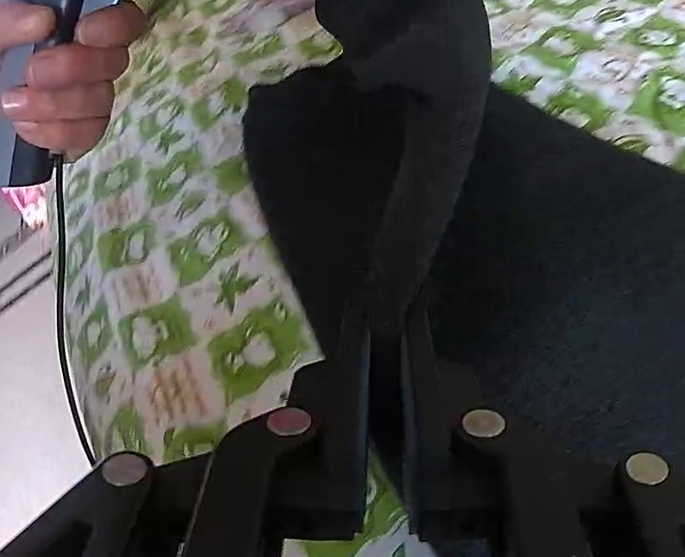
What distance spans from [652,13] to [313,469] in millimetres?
320

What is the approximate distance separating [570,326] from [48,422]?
1.551 m

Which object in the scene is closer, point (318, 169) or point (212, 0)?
point (318, 169)

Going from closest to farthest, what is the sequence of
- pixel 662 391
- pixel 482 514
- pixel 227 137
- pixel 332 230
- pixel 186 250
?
pixel 482 514, pixel 662 391, pixel 332 230, pixel 186 250, pixel 227 137

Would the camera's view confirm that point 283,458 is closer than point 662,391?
Yes

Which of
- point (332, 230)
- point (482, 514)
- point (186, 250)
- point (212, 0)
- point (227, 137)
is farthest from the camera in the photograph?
point (212, 0)

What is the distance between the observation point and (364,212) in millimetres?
218

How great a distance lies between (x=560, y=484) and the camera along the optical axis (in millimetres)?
66

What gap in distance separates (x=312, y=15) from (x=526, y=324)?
1.060ft

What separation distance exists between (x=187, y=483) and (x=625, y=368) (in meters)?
0.117

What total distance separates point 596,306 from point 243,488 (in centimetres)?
11.7

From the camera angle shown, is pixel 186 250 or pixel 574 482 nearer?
pixel 574 482

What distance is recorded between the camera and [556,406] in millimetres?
141

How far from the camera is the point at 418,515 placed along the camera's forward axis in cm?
7.2

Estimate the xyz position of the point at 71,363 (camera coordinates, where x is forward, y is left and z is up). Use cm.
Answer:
(27.5, 15.4, -5.4)

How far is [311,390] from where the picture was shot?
93mm

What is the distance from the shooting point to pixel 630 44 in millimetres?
246

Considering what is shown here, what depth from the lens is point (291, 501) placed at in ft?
0.242

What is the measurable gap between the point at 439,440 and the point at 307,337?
0.145 m

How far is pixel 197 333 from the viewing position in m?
0.245

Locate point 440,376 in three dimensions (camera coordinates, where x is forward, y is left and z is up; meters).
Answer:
(0.093, -0.017, -0.018)

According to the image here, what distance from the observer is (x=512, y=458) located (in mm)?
73

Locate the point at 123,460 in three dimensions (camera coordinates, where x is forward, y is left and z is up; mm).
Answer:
(74, 33, -29)
